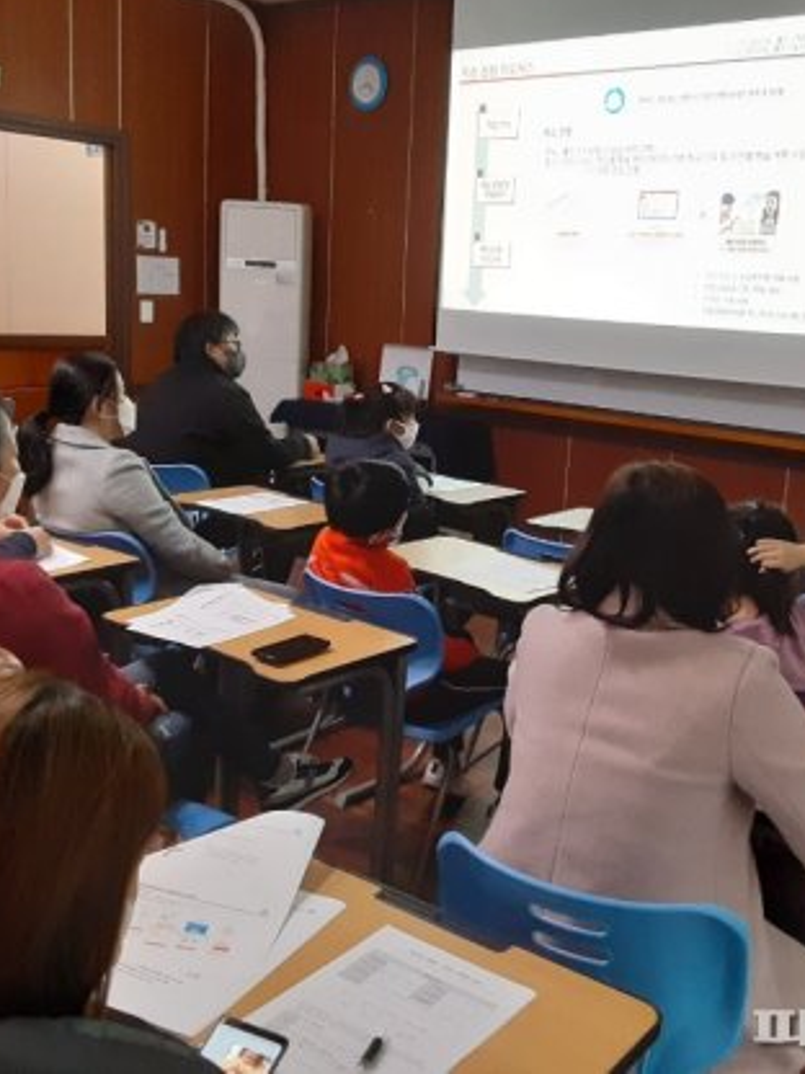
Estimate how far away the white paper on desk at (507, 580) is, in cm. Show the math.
Opposite edges: (467, 566), (556, 590)
Physical size ≈ 24.5 cm
Size in pixels = √((556 - 467)² + (590 - 566)²) = 92 px
Focal length ≈ 1210 px
Depth = focal length · physical size / size in pixels = 1210 · 24.5 / 92 = 322.2 cm
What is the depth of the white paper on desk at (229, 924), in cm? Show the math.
Opposite edges: (266, 813), (182, 1037)
Physical size ≈ 28.0 cm
Size in pixels = √((266 - 182)² + (1037 - 813)²) = 239 px
Depth = focal length · physical size / size in pixels = 1210 · 28.0 / 239 = 141.8 cm
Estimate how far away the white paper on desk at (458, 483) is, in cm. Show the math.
Opposite edges: (431, 477), (477, 486)
Physical size ≈ 18.1 cm
Size in pixels = √((477 - 431)² + (486 - 477)²) = 47 px
Depth = focal length · physical size / size in pixels = 1210 · 18.1 / 47 = 466.0 cm
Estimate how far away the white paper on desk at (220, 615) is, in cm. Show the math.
Opposite edges: (128, 628), (292, 614)
Physical size ≈ 35.6 cm
Size in pixels = √((292 - 128)² + (628 - 614)²) = 165 px
Depth = focal length · physical size / size in pixels = 1210 · 35.6 / 165 = 261.1 cm
